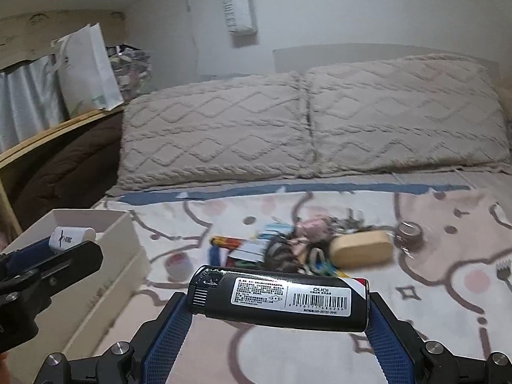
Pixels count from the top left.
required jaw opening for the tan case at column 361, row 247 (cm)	5.0
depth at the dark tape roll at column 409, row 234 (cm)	33.6
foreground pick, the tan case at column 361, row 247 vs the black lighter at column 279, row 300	black lighter
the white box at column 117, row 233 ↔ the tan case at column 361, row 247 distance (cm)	34.5
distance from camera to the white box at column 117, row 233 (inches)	12.9
